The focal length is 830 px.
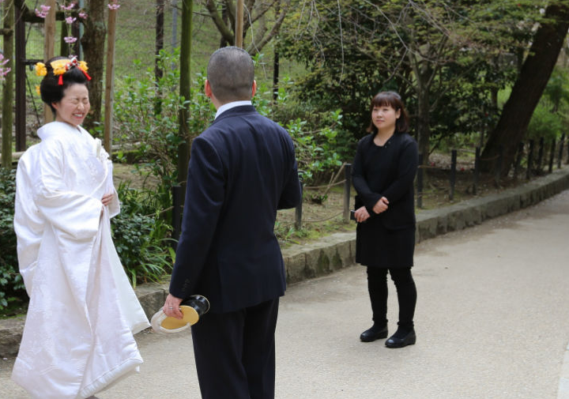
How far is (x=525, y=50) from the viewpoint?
1437 cm

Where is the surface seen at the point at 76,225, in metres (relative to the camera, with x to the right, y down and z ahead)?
(-1.01, 0.13, 3.98)

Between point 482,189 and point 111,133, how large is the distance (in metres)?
7.42

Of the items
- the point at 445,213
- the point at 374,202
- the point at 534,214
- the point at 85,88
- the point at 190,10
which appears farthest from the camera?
the point at 534,214

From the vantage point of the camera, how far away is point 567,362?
18.1 ft

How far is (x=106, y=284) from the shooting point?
4084 millimetres

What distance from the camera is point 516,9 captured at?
38.1 feet

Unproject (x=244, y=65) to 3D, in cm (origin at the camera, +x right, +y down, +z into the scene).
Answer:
(-17, -56, 347)

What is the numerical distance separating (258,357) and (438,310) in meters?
3.52

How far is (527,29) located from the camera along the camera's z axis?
13.0 m

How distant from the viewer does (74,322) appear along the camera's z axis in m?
4.01

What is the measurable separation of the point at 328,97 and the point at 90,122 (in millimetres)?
4941

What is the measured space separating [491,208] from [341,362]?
21.9 feet

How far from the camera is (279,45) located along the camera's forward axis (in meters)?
12.3

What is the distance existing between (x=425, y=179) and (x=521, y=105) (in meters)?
2.24

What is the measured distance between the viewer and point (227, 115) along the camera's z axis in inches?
136

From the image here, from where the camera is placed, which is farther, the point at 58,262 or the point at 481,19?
the point at 481,19

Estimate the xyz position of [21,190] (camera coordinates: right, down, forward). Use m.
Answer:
(-1.30, -0.04, 4.08)

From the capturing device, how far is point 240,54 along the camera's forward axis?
3.49 metres

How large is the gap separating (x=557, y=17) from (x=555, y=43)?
0.39 m

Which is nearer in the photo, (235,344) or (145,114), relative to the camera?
(235,344)

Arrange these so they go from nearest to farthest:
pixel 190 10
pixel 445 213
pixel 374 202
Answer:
pixel 374 202, pixel 190 10, pixel 445 213

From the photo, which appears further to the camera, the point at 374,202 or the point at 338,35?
the point at 338,35
